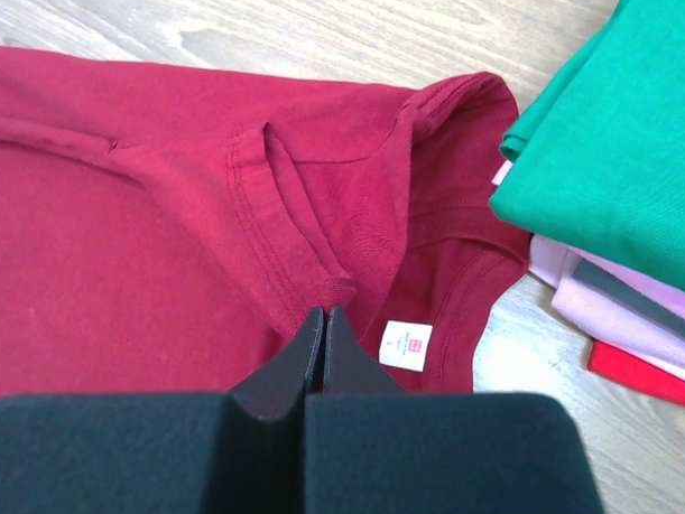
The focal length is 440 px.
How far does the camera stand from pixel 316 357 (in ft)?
0.340

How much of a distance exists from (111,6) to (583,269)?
14.96 inches

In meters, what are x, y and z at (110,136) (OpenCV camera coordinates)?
(-0.161, -0.084, 0.304)

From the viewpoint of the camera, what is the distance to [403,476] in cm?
3.0

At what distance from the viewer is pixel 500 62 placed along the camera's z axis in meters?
0.274

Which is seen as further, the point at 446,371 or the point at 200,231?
the point at 200,231

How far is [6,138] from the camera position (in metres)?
0.321

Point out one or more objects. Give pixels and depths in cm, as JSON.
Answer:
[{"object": "label", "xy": [407, 344], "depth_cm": 24.0}]

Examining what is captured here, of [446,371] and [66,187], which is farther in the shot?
[66,187]

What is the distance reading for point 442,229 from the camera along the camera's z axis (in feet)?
0.839

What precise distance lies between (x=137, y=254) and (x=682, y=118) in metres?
0.299

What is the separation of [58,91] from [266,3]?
0.541 ft

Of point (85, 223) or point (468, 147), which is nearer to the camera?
point (468, 147)

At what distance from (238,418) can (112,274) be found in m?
0.292

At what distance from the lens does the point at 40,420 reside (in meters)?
0.033

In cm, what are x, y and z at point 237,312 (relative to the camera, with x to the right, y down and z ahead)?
(-6.5, 3.5, 27.3)

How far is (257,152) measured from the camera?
0.889 ft

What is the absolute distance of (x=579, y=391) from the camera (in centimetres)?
23.5
